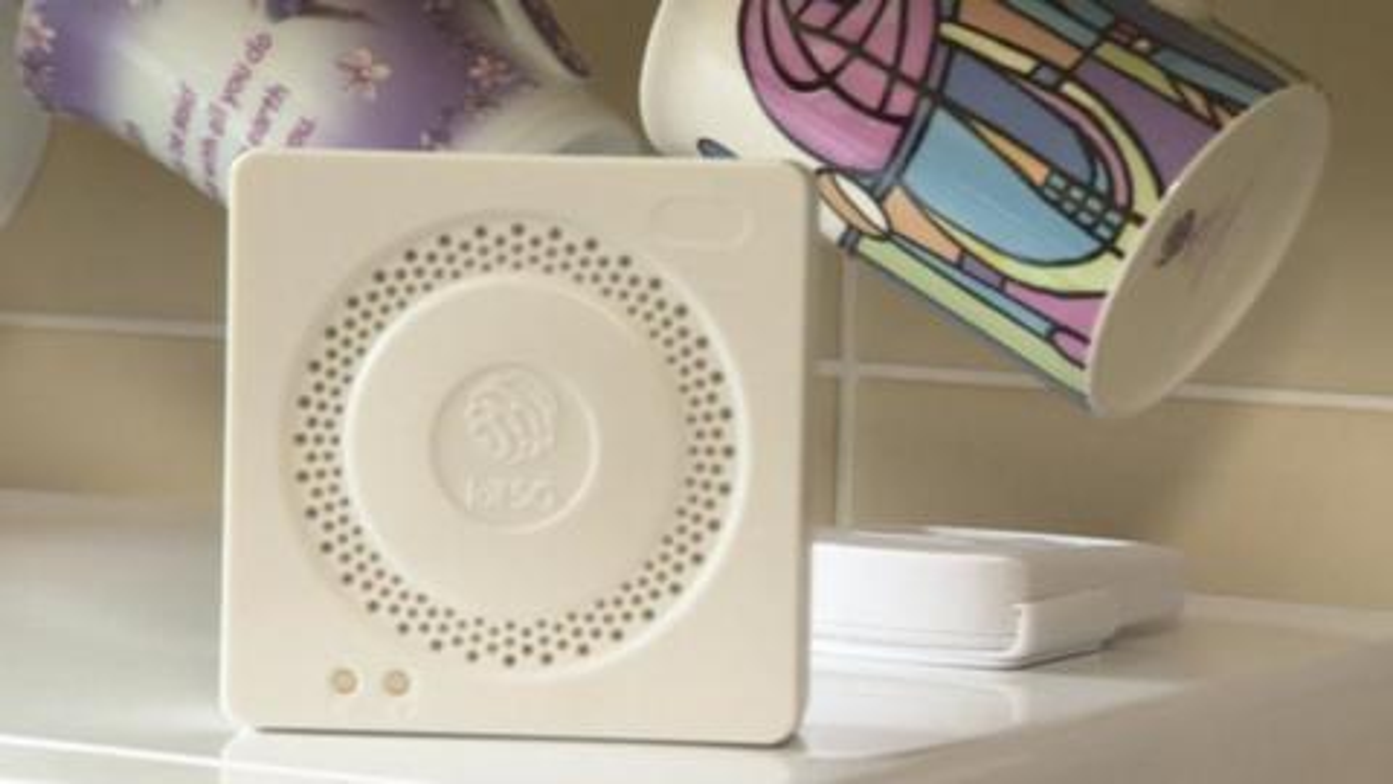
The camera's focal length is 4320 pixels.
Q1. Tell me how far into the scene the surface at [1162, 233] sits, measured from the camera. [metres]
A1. Depth: 0.820 m.

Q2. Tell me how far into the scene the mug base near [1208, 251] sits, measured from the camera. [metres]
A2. Depth: 0.857 m.

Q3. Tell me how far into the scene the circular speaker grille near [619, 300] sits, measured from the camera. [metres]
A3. Depth: 0.733 m.

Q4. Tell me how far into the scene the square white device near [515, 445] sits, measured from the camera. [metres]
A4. Depth: 0.734 m.

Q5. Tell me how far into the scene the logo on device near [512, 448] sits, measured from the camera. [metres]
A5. Depth: 0.734 m.

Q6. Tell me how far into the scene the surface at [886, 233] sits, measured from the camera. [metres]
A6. Depth: 0.843 m.

